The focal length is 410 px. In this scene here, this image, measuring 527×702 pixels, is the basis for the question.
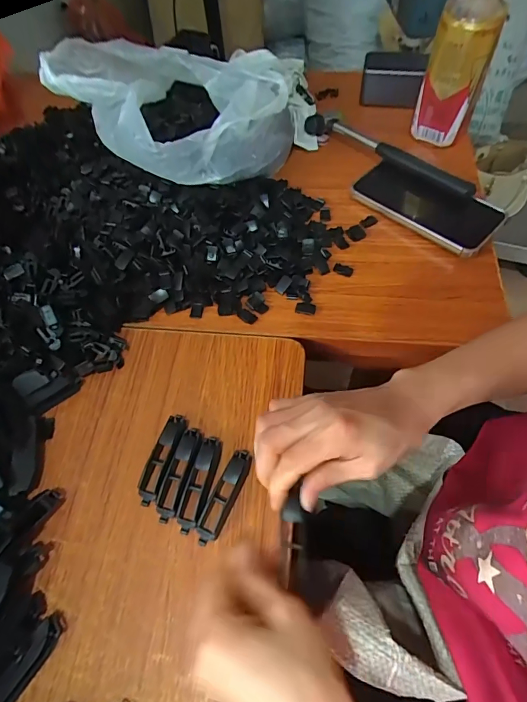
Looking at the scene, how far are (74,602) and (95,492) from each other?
0.081m

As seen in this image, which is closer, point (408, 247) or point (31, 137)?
point (408, 247)

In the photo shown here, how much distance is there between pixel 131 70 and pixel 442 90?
0.371m

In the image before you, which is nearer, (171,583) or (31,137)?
(171,583)

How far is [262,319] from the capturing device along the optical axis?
42.8cm

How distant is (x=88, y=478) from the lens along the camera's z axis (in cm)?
35.7

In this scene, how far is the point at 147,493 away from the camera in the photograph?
34.3 centimetres

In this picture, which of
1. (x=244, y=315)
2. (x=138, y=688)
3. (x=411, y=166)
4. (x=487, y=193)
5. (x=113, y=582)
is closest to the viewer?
(x=138, y=688)

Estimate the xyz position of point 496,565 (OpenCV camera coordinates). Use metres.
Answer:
(0.131, 0.121, 0.231)

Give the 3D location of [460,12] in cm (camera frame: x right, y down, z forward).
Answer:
(21.3, -36.5, 44.3)

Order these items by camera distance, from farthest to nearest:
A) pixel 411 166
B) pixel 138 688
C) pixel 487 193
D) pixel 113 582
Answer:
1. pixel 487 193
2. pixel 411 166
3. pixel 113 582
4. pixel 138 688

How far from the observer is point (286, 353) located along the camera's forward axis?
40.6cm

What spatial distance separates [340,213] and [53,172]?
35.5cm

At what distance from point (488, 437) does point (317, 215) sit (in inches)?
12.03

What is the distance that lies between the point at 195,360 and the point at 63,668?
0.257 m

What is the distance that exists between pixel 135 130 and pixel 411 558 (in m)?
0.480

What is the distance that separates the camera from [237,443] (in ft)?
1.202

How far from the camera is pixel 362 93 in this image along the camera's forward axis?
59.0 cm

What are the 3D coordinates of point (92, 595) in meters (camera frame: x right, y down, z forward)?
(-0.131, 0.187, 0.314)

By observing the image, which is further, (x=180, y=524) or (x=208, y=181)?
(x=208, y=181)

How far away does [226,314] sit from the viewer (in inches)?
16.92

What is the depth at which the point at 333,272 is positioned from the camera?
45.2 centimetres

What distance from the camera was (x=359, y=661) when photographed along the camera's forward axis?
316mm
